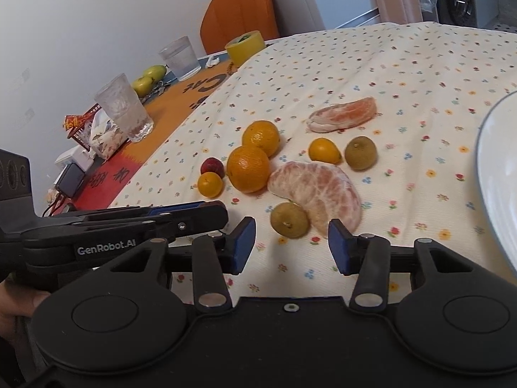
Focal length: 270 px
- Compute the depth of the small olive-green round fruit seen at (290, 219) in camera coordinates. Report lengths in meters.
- 0.187 meters
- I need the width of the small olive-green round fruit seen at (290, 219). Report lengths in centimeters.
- 3.1 centimeters
